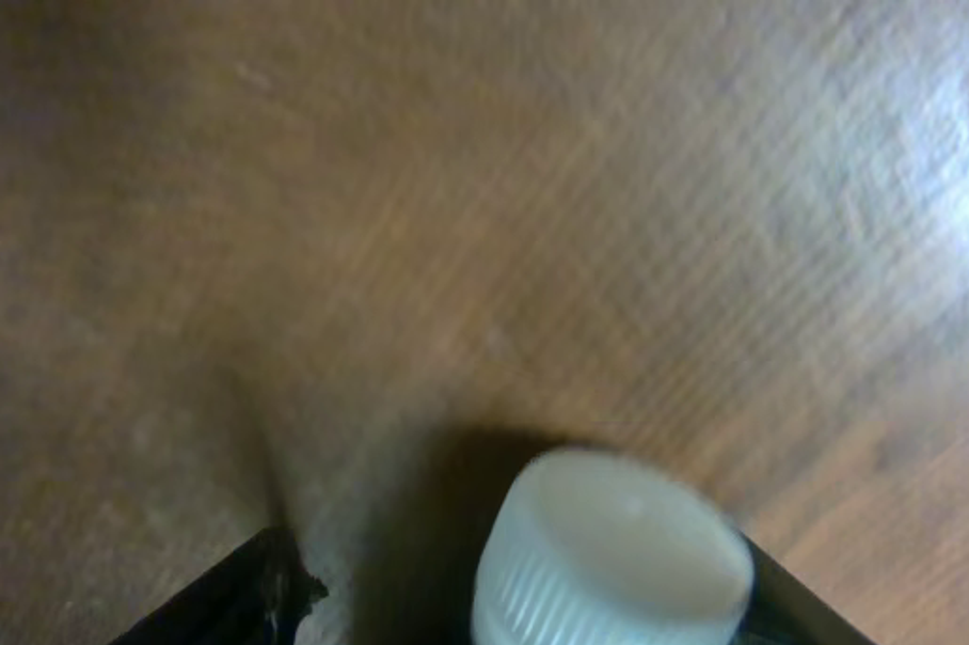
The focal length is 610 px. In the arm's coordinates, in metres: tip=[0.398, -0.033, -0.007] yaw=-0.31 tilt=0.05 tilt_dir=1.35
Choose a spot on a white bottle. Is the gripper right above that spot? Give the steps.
White bottle: pixel (614, 583)
Spot straight below the gripper: (467, 546)
Error right in the image ≈ 0.018 m
Error up in the image ≈ 0.013 m, after correcting for the viewing angle (in raw pixels, the point is below the landing spot)
Image right, in the arm's axes = (cos(yaw), sin(yaw)) = (cos(-0.31), sin(-0.31)) = (0.952, -0.305)
Image up, in the arm's axes = (-sin(yaw), cos(yaw)) = (0.305, 0.952)
Move = error right × image right + error up × image up = 0.018 × (0.952, -0.305) + 0.013 × (0.305, 0.952) = (0.021, 0.007) m
New position = tip + move = (0.398, -0.033) + (0.021, 0.007) = (0.419, -0.026) m
Distance to move = √(0.021² + 0.007²) = 0.022 m
Lined up (within 0.02 m)? 0.022 ≥ 0.02, so no
